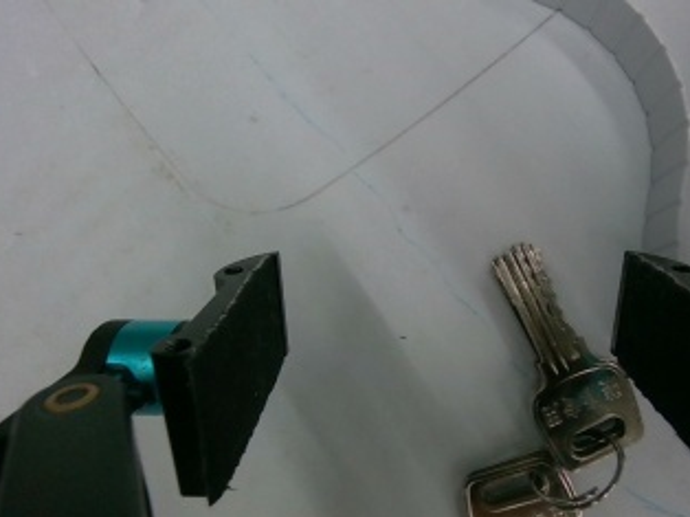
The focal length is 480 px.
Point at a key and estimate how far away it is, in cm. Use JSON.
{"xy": [585, 412], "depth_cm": 10.9}
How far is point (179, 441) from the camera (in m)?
0.063
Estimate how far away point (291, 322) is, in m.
0.122
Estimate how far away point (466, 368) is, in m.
0.119
